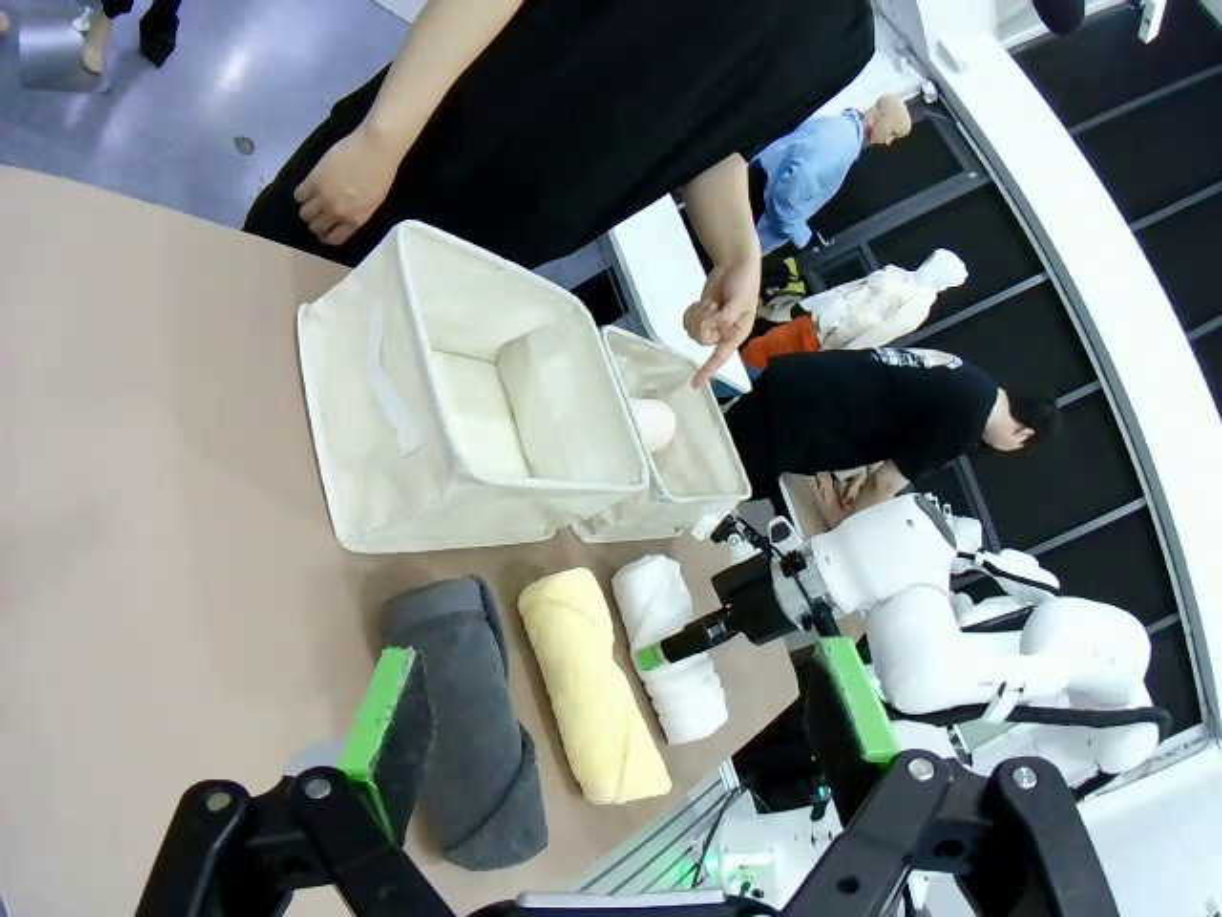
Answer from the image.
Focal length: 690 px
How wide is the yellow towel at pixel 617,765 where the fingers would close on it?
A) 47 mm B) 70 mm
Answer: B
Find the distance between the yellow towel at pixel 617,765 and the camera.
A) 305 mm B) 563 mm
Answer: B
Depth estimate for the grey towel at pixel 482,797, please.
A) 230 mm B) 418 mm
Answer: B
